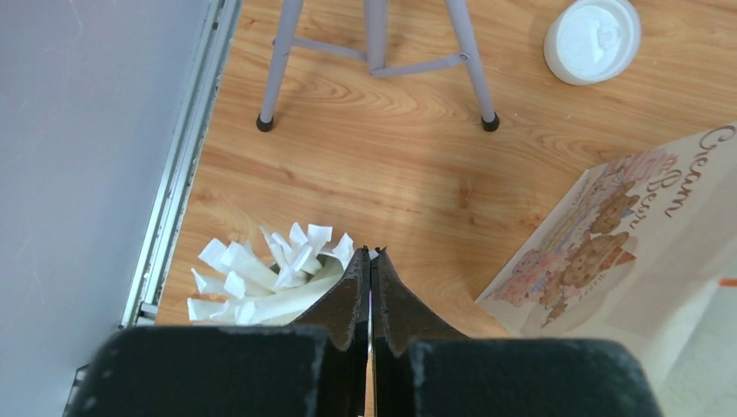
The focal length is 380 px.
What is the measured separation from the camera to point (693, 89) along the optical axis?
45.0 cm

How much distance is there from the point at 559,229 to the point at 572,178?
8.9 centimetres

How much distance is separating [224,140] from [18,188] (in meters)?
0.197

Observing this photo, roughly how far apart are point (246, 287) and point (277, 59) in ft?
0.635

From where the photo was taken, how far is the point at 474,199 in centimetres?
44.9

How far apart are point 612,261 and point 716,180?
0.258ft

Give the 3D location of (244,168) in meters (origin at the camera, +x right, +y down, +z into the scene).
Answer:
(-0.159, -0.052, 0.456)

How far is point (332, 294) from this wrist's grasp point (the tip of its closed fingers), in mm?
54

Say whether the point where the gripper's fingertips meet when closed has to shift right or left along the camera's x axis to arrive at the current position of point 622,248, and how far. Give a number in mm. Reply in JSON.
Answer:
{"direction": "right", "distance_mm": 180}

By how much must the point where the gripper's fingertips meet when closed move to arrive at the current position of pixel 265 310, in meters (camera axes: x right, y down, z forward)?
(-0.068, 0.045, 0.089)

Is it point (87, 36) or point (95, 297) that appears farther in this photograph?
point (95, 297)

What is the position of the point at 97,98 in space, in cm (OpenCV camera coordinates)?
(-27.8, -11.4, 37.2)

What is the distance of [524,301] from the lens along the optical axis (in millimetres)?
341

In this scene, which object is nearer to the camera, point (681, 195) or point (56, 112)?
point (681, 195)

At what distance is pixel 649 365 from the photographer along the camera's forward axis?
181 mm

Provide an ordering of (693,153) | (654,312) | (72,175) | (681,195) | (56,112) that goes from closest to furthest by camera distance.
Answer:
1. (654,312)
2. (681,195)
3. (693,153)
4. (56,112)
5. (72,175)

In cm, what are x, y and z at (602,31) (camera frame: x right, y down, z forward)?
(25.4, -20.2, 41.5)

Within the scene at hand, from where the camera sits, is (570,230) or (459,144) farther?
(459,144)

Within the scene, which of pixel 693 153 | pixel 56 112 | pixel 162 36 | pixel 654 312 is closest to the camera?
pixel 654 312

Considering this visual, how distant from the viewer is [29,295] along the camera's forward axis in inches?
14.04

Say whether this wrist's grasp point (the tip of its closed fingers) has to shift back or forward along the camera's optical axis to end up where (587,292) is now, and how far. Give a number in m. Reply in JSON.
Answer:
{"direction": "forward", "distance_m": 0.116}

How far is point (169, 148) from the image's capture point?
50.4 cm

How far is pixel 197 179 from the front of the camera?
45.7 centimetres

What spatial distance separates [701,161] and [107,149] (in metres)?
0.537

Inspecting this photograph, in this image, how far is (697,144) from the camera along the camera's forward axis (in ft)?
0.912

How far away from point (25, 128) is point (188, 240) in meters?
0.189

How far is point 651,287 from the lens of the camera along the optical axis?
212mm
